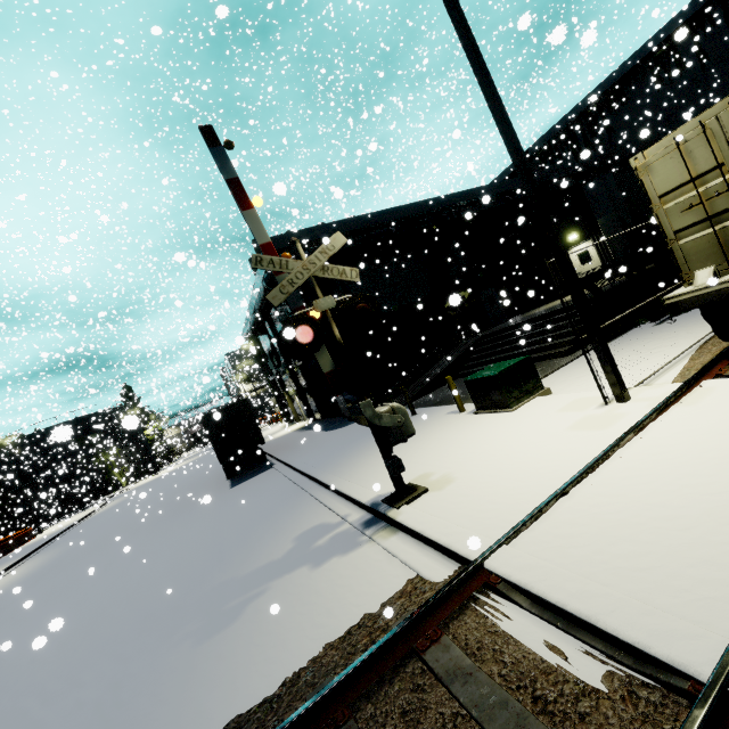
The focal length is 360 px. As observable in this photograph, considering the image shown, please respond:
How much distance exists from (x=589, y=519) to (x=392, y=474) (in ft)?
10.4

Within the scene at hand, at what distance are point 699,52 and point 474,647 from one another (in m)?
38.6

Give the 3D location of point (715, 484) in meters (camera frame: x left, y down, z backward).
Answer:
(-3.57, 1.22, -3.71)

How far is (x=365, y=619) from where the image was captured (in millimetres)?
4367

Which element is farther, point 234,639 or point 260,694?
point 234,639

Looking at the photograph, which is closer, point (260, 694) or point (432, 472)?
point (260, 694)

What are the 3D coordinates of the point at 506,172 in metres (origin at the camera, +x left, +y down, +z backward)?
(-15.09, -20.42, -38.78)

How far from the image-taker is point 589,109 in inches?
1233

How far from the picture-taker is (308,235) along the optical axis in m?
19.8

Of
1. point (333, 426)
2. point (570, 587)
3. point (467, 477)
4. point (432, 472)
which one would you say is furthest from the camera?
point (333, 426)

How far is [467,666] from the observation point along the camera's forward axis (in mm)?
3090

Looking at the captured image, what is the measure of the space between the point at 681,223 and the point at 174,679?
1082 cm

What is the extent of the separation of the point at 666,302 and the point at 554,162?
36.2 metres

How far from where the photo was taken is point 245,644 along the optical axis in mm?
4910

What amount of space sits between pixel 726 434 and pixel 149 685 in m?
8.12

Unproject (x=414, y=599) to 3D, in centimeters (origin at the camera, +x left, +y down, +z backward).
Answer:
(-58, 274, -424)

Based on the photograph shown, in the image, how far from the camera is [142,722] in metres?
4.27

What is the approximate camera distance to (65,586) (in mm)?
12242

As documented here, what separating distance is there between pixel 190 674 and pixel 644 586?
5384 mm

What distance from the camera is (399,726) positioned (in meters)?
2.89

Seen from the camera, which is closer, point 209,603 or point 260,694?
point 260,694

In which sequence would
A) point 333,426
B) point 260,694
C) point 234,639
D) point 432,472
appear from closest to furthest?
1. point 260,694
2. point 234,639
3. point 432,472
4. point 333,426

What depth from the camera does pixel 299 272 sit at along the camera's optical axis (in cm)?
647
